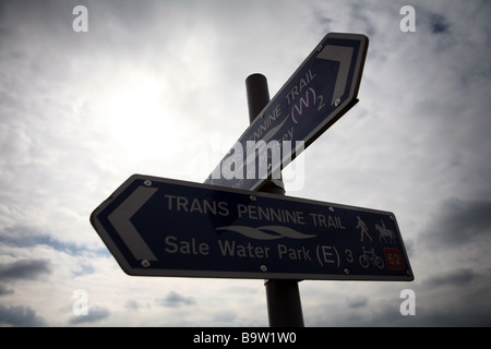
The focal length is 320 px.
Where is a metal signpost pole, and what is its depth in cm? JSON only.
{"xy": [274, 288], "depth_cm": 93.7}
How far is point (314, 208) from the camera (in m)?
1.033
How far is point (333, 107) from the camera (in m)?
0.866
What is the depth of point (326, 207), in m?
1.060
